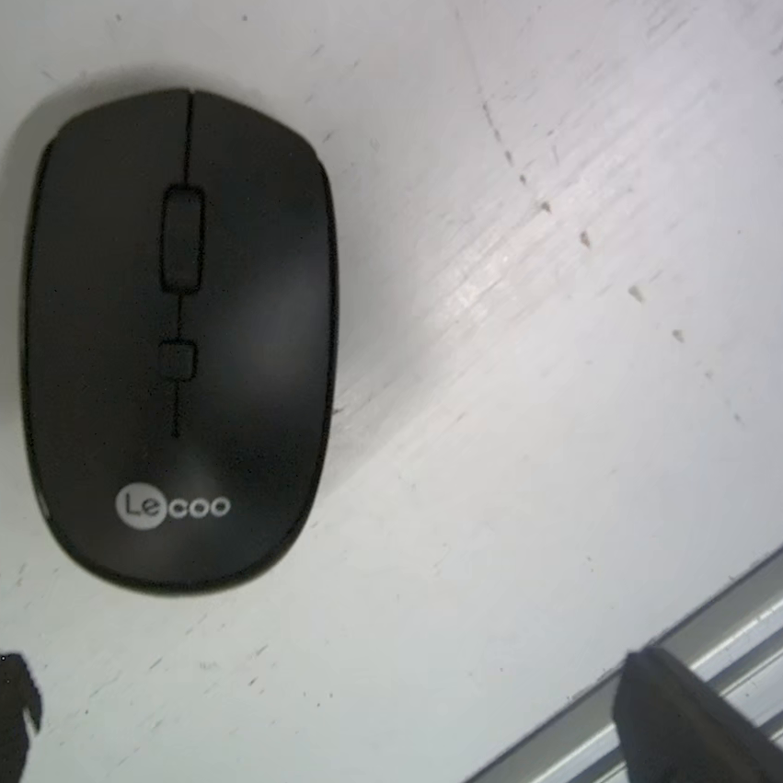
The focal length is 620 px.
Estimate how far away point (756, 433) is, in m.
0.162
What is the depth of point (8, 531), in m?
0.147
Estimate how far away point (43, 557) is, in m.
0.150
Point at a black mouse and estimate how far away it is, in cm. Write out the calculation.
Location: (183, 261)
Edges: (179, 90), (179, 590)
Size in pixels = 590 - 90 = 500 px
Physical size ≈ 8.7 cm
Distance = focal length · physical size / size in pixels = 620 · 8.7 / 500 = 10.8 cm
